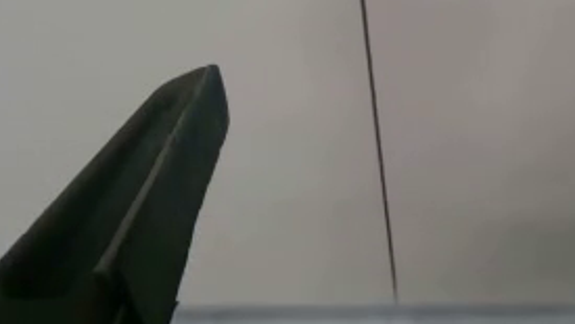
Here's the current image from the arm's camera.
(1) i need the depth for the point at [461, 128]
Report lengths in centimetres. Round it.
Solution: Approximately 51 cm
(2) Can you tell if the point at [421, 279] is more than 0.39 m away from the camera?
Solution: Yes
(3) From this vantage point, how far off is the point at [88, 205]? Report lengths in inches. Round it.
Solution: Approximately 4 in
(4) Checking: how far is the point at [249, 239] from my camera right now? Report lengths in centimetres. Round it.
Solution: Approximately 64 cm
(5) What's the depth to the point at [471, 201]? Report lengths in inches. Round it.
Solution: Approximately 23 in
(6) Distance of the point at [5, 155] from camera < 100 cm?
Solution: Yes
